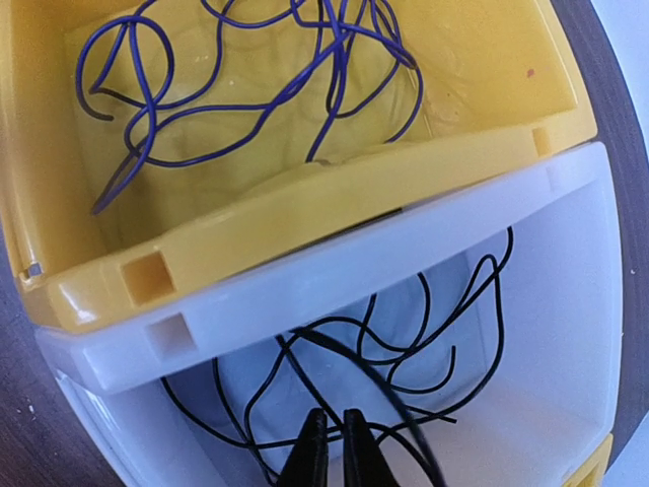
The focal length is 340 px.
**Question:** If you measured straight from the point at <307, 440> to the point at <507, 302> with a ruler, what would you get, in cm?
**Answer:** Roughly 10.5 centimetres.

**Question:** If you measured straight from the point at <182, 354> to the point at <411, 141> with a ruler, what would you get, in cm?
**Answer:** Roughly 12.4 centimetres.

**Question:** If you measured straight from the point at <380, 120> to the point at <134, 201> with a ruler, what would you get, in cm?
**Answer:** Roughly 10.3 centimetres.

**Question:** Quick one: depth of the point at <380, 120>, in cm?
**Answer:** 13.8 centimetres or so.

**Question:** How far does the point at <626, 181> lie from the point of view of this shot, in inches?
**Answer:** I'd say 8.6 inches.

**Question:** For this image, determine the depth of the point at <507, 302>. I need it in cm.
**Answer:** 13.4 centimetres from the camera.

